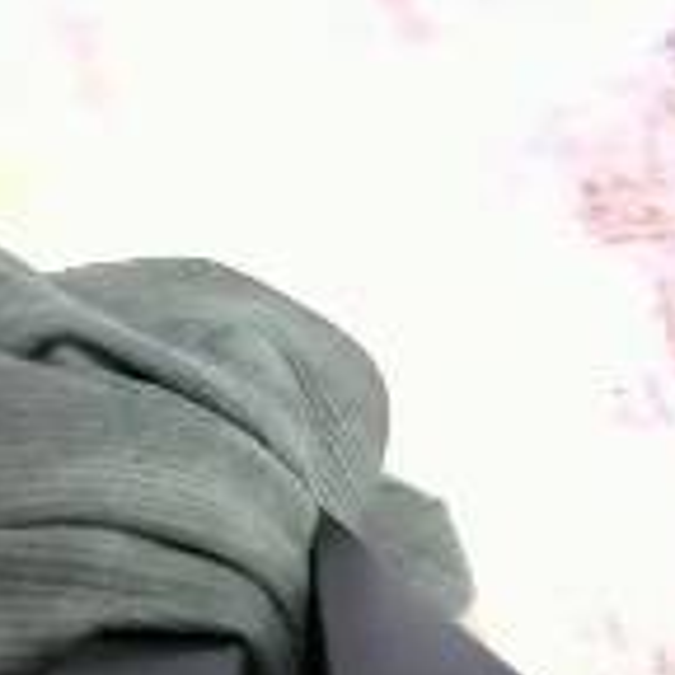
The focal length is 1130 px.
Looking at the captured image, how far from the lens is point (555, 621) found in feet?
1.568

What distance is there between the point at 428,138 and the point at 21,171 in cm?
19.6

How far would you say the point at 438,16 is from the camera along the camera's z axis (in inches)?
22.86

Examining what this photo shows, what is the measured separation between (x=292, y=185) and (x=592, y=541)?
206mm

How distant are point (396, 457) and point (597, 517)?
97 mm

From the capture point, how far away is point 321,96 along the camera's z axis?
1.756 feet

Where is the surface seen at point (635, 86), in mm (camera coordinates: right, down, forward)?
(155, -131, 607)

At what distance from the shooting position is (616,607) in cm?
49.1

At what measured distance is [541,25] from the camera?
602mm

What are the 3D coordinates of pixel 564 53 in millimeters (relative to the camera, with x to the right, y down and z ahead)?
(117, -147, 600)

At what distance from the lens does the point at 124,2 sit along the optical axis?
0.516 metres

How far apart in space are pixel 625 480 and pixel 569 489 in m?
0.030

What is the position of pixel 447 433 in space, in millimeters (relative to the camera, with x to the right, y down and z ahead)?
(48, 42, 493)

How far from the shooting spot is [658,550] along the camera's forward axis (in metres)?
0.509

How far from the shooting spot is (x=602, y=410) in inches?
20.68

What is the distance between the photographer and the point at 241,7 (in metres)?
0.539

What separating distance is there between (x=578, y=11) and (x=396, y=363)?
0.794 feet

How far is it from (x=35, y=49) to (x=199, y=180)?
92 mm
